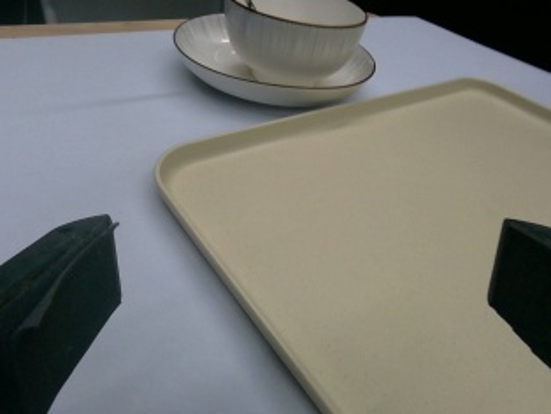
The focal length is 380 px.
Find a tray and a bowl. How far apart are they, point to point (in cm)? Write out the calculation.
Tray: at (339, 206), depth ≈ 23.3 cm
Bowl: at (293, 37), depth ≈ 27.0 cm
Gap across the image ≈ 12.3 cm
Depth gap = 27.0 - 23.3 = 3.7 cm
Straight-line distance = √(gap across the image² + depth gap²) = √(12.3² + 3.7²) = 12.8 cm
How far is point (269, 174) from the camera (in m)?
0.25
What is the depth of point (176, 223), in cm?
20.6
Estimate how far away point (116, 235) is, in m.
0.19
